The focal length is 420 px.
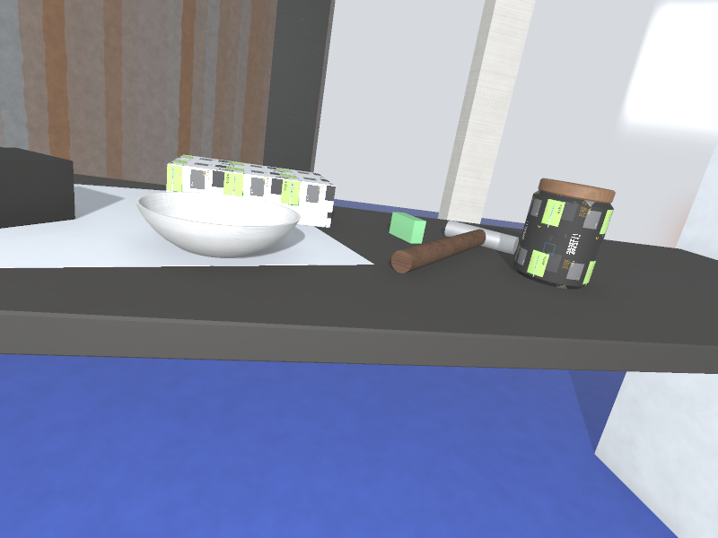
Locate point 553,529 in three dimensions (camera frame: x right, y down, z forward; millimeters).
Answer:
(429, 576, 935)

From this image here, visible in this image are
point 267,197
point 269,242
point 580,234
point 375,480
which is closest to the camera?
point 269,242

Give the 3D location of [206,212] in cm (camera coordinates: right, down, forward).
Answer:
(-17.2, -6.5, 48.0)

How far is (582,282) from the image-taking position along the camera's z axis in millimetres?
499

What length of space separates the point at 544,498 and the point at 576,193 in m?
0.866

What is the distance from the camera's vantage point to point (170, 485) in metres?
0.885

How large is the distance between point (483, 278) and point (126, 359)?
1.198 metres

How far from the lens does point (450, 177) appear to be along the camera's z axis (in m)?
2.080

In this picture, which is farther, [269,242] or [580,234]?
[580,234]

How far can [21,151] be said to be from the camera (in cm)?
43.2

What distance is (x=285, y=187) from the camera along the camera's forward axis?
0.577 metres

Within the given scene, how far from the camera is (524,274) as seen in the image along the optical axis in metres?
0.520

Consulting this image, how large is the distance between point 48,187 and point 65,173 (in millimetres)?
22

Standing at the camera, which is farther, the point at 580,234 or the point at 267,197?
the point at 267,197

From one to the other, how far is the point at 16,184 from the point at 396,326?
369 mm

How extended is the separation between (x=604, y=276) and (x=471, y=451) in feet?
2.378

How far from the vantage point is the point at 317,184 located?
586 millimetres

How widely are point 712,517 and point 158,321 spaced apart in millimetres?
1197

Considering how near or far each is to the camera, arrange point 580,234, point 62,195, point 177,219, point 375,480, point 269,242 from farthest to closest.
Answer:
point 375,480 > point 580,234 > point 62,195 > point 269,242 > point 177,219

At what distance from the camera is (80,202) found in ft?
1.715

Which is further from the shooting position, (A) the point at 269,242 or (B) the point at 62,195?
(B) the point at 62,195

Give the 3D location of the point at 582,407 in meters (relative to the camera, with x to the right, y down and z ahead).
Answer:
(0.765, 0.473, 1.446)

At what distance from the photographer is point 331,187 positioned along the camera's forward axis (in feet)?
1.944
